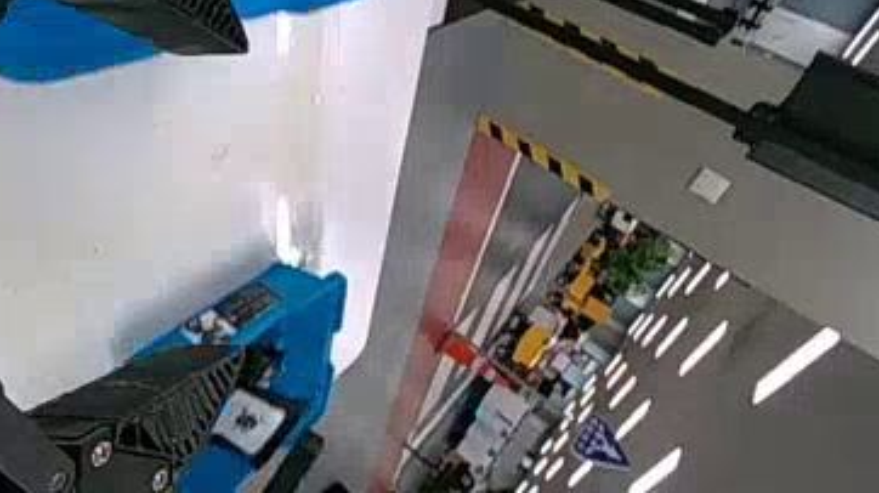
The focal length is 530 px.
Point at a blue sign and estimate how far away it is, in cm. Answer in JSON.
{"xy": [596, 448], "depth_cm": 422.9}
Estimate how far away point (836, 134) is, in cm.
132.7
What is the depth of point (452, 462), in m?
8.52
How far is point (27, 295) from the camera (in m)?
0.36
